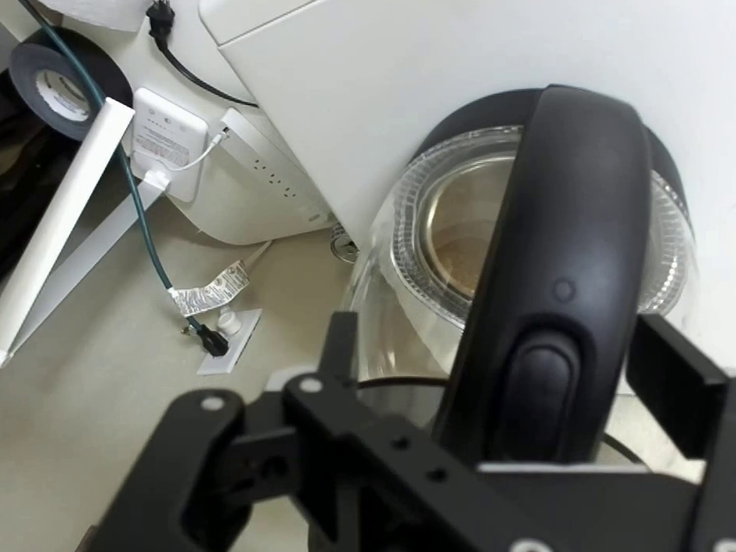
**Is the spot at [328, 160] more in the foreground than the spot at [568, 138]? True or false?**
False

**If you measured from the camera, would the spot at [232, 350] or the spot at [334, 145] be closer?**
spot at [334, 145]

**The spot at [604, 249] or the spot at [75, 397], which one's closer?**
spot at [604, 249]

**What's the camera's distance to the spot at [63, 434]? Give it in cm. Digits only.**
90.7

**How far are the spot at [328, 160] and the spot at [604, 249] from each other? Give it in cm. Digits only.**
23.0

